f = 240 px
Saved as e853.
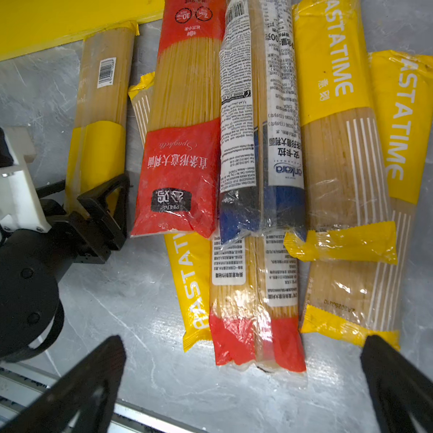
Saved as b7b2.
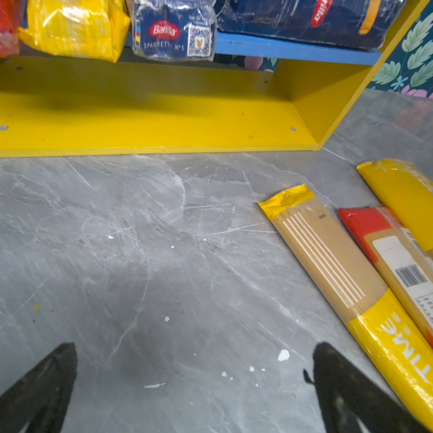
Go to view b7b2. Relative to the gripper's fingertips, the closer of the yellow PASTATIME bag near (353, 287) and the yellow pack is the yellow pack.
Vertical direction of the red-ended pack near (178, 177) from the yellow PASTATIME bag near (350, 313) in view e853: up
